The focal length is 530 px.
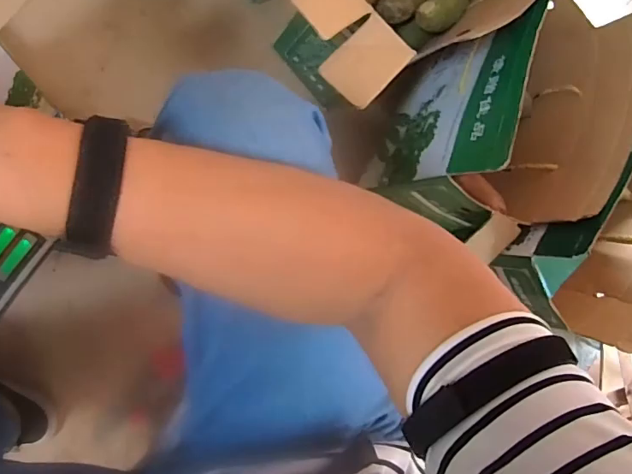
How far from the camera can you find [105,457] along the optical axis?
68.1 centimetres

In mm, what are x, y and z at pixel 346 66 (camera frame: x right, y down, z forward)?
(32, -171, 511)

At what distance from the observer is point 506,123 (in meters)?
0.494

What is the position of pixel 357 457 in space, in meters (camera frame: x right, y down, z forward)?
(0.034, 0.175, 0.391)

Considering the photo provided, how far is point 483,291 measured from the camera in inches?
9.65

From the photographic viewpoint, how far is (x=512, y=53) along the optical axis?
520mm

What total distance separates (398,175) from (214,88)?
41.5 cm

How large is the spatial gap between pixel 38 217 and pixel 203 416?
260mm

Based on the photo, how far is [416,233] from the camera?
0.263m

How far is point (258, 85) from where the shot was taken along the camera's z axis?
11.55 inches

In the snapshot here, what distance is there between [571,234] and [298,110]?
1.304 feet

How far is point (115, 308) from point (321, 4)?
493mm

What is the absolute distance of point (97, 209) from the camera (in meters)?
0.215

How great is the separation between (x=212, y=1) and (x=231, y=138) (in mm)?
572

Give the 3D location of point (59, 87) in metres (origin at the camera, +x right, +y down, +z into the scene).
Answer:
(-0.339, -0.191, 0.617)

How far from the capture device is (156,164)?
0.222 metres

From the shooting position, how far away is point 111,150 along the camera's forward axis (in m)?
0.217
